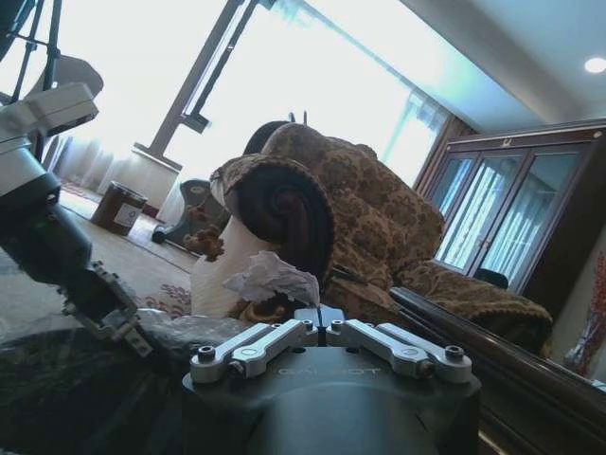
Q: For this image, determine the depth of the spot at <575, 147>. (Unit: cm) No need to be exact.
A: 248 cm.
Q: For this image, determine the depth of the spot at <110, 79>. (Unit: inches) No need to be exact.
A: 122 in.
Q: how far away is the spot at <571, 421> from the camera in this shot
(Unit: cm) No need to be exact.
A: 32 cm.
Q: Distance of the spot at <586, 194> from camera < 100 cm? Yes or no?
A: No.
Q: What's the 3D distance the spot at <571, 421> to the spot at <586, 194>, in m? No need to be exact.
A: 2.67 m.
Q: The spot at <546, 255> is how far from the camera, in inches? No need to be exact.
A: 93 in.
